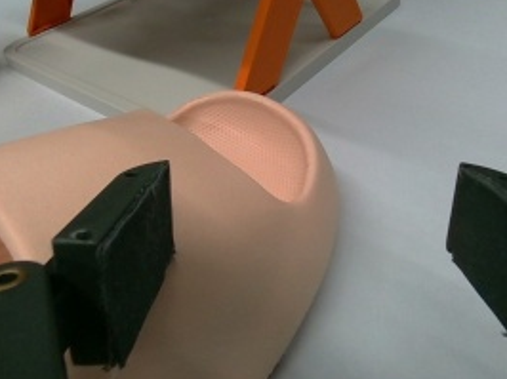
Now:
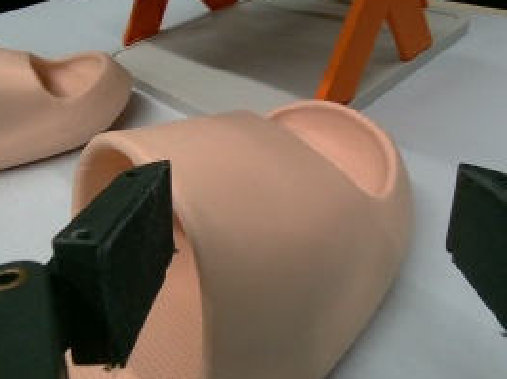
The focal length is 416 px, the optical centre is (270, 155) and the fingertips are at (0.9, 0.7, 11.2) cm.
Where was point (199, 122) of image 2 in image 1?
[70, 134]
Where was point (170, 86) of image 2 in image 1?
[78, 81]
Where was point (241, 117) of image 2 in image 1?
[134, 120]
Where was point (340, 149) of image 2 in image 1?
[259, 144]
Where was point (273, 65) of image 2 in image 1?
[194, 51]
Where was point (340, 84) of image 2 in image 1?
[261, 69]
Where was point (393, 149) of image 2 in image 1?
[314, 142]
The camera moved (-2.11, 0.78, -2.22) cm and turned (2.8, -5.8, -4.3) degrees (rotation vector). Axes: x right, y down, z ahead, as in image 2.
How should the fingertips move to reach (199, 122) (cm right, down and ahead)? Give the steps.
Match in image 1: (70, 134)
Lens distortion: small
With the camera's turn undone = (70, 134) rotated by (-2.8, 5.8, 4.3) degrees = (121, 142)
Disparity in x = 121 - 199 = -78 px
Pixels from centre = 121 - 270 = -149 px
Depth = (focal length · move right - pixels from centre · move ahead) / disparity = (416 · (-2.11) - (-149) · (-2.22)) / (-78) = (-877.76 - 330.78) / (-78) = -1208.54 / (-78) = 15.5 cm
Right of the camera = (x - centre x) · depth / focal length = (199 - 270) · 15.5 / 416 = -2.6 cm
Down from the camera = (y - centre y) · depth / focal length = (122 - 155) · 15.5 / 416 = -1.2 cm
Offset = (right, down, depth) - fingertips = (-2.6, -1.2, 15.5) - (0.9, 0.7, 11.2) = (-3.5, -1.9, 4.3) cm
Would closing now pinch that exact spot? no
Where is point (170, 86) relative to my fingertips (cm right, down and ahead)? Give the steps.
Match in image 1: (78, 81)
Lens distortion: small
With the camera's turn undone = (78, 81) rotated by (-2.8, 5.8, 4.3) degrees = (133, 92)
Disparity in x = 133 - 170 = -37 px
Pixels from centre = 133 - 270 = -137 px
Depth = (focal length · move right - pixels from centre · move ahead) / disparity = (416 · (-2.11) - (-137) · (-2.22)) / (-37) = (-877.76 - 304.14) / (-37) = -1181.9 / (-37) = 31.9 cm
Right of the camera = (x - centre x) · depth / focal length = (170 - 270) · 31.9 / 416 = -7.7 cm
Down from the camera = (y - centre y) · depth / focal length = (86 - 155) · 31.9 / 416 = -5.3 cm
Offset = (right, down, depth) - fingertips = (-7.7, -5.3, 31.9) - (0.9, 0.7, 11.2) = (-8.6, -6.0, 20.7) cm
Would closing now pinch that exact spot? no
